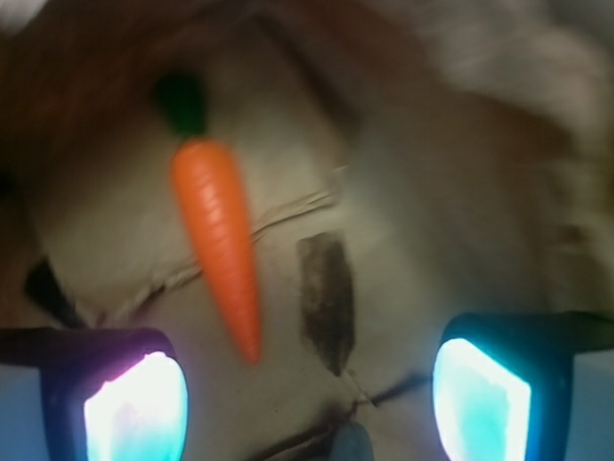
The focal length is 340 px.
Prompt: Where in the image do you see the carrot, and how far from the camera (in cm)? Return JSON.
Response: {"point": [220, 237], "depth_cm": 15.4}

